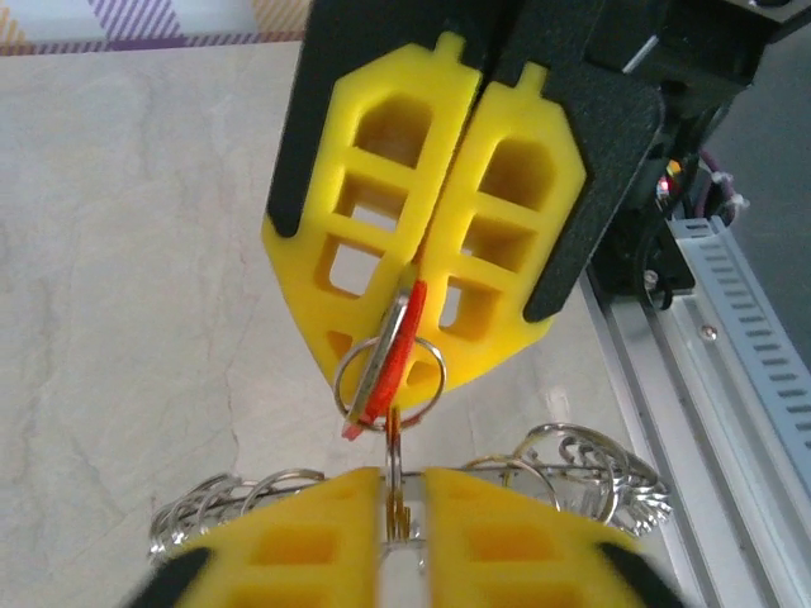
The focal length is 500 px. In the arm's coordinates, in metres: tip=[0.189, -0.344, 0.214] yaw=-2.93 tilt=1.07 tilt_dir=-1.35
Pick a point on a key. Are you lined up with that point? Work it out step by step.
Key: at (397, 350)
Going straight down, the gripper lands at: (410, 594)
Offset right in the image ~ 0.000 m
Offset up in the image ~ 0.015 m
Image right, in the arm's axes = (cos(yaw), sin(yaw)) = (cos(-2.93), sin(-2.93)) = (-0.978, -0.210)
Image up, in the arm's axes = (-sin(yaw), cos(yaw)) = (0.210, -0.978)
Move = offset right * image right + offset up * image up = 0.000 * (-0.978, -0.210) + 0.015 * (0.210, -0.978) = (0.003, -0.015) m
Goal = tip + move = (0.189, -0.344) + (0.003, -0.015) = (0.192, -0.359) m
Distance to move = sqrt(0.003**2 + (-0.015)**2) = 0.015 m
Lined up (within 0.02 m)? 0.015 < 0.02, so yes
